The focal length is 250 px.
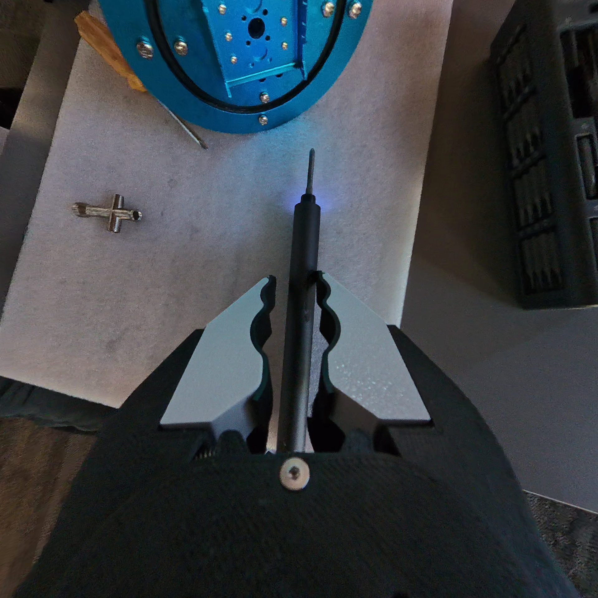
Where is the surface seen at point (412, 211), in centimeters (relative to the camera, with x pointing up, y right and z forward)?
(5.5, 7.2, 15.9)

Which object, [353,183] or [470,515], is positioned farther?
[353,183]

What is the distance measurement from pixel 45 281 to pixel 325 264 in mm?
206

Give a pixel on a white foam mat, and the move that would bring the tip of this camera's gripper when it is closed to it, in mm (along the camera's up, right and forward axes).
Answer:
[194,275], offset (3, -70, 18)

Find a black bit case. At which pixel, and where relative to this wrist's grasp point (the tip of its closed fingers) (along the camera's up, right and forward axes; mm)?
(550,162), offset (54, 125, -30)

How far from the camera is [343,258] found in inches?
6.32

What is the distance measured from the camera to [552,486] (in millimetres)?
137

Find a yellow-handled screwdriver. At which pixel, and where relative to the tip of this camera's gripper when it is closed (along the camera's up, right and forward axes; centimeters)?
(103, 48), offset (16.5, -13.8, 2.6)

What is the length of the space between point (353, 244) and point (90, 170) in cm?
20.4

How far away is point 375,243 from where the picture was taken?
0.159m

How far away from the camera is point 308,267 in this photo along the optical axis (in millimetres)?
147

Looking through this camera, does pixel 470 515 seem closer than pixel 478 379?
Yes

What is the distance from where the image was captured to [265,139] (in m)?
0.175

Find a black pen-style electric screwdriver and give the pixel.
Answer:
(302, 246)

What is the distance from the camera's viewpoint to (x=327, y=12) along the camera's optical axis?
0.391ft

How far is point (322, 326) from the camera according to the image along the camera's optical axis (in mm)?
109

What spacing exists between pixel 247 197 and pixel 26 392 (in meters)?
0.396

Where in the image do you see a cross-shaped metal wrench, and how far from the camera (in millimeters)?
(110, 213), 176 millimeters

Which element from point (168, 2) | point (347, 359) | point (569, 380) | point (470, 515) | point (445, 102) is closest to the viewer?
point (470, 515)

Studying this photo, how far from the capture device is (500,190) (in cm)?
15.5

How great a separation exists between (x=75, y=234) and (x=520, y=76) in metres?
0.302

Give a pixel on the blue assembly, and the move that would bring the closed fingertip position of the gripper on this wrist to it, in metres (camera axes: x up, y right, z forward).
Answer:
(226, 64), offset (0.105, -0.035, -0.026)

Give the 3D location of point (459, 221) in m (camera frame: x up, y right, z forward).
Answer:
(0.048, 0.100, 0.156)
